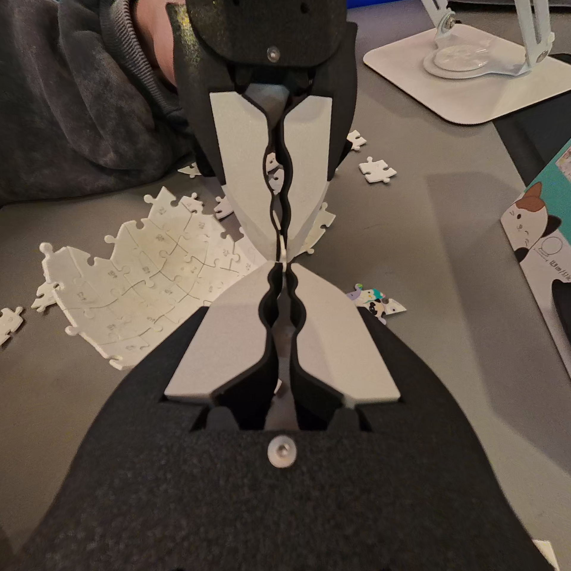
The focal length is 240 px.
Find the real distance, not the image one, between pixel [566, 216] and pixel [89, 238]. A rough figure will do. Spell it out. fifteen inches
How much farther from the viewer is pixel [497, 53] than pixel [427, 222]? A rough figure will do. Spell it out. four inches
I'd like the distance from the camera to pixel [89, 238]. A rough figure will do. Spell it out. ten inches
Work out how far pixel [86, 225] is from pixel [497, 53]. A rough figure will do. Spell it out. twenty-one inches
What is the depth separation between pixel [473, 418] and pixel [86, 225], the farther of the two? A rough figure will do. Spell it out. five inches
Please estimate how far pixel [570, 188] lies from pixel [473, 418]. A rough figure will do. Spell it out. six inches
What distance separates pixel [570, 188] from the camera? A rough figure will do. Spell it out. six inches
